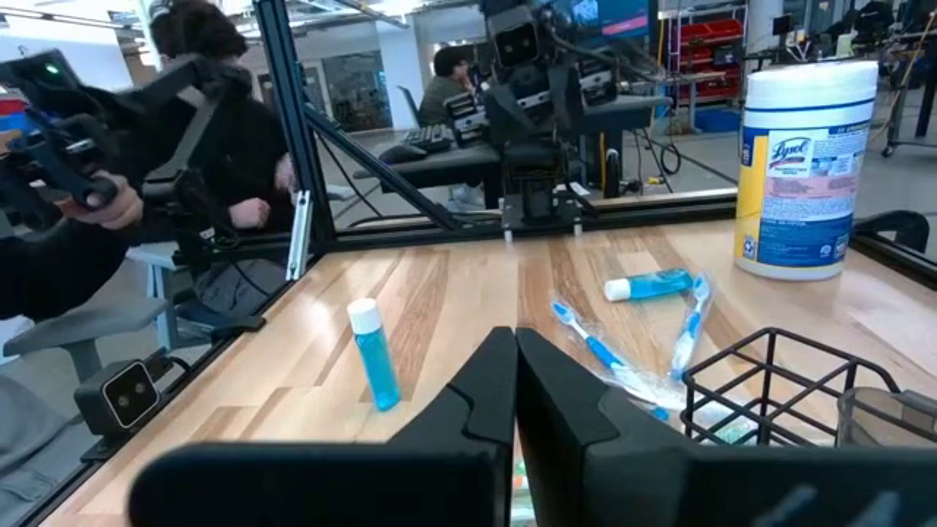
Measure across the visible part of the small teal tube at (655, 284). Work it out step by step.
True size ≈ 9.9 cm
Opposite edges: (605, 293), (691, 278)
Size in the image = √((691 - 605)² + (293 - 278)²) = 87 px
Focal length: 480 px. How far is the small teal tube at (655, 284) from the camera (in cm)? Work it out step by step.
Distance = focal length × true size / size in the image = 480 × 9.9 / 87 = 54.6 cm
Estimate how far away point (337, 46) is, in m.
4.477
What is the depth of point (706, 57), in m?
5.317
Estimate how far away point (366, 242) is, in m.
0.791
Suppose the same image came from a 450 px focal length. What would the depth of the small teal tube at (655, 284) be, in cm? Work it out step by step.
Distance = focal length × true size / size in the image = 450 × 9.9 / 87 = 51.2 cm
